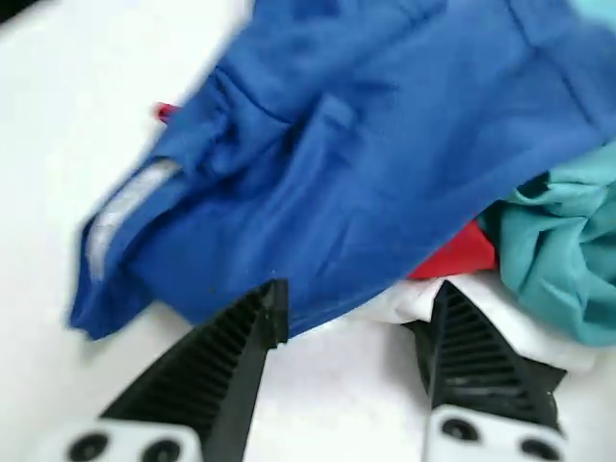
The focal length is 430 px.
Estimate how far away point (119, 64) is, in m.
0.305
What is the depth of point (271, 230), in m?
0.189
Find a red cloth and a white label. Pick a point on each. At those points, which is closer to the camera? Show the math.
Red cloth: at (469, 252), depth ~ 19.5 cm
White label: at (138, 190), depth ~ 23.4 cm
Compare the depths: 19.5 < 23.4
Answer: red cloth
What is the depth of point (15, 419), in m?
0.262
